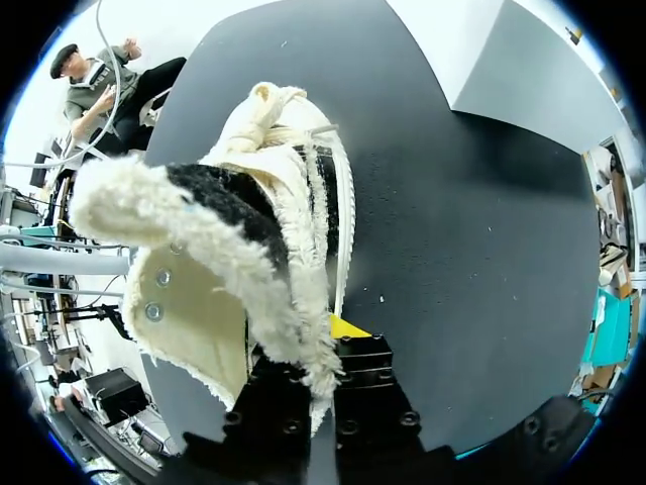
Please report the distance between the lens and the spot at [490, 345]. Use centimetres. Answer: Estimated at 12.8 centimetres.
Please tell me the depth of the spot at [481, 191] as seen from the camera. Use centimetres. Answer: About 14.1 centimetres from the camera.
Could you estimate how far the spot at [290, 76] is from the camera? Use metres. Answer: Roughly 0.176 metres.
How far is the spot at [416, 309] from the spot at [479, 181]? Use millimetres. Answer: The distance is about 121 millimetres.
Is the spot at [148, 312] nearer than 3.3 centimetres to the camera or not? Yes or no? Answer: No
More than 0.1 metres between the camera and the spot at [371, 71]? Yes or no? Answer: Yes
